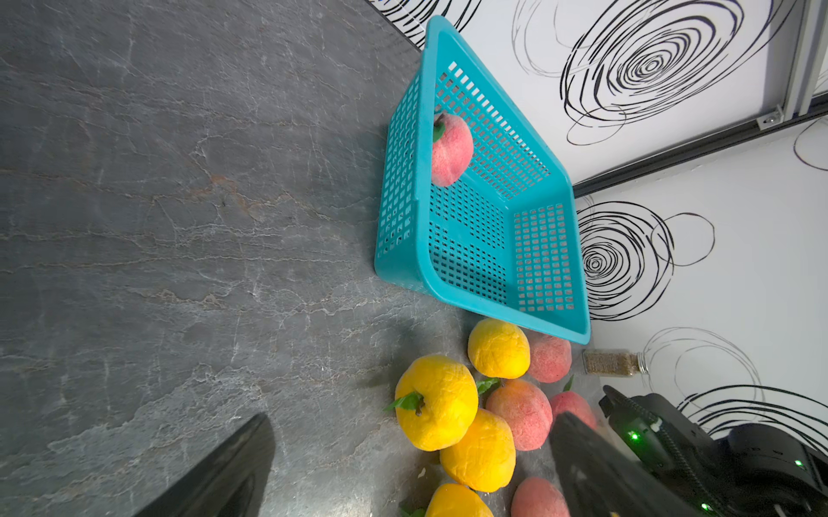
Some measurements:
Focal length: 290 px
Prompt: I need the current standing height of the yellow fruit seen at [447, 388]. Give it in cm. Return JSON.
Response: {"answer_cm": 7.4}

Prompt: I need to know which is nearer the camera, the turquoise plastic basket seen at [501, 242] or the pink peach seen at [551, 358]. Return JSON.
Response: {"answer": "pink peach"}

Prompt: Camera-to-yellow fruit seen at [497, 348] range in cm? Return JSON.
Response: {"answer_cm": 33.8}

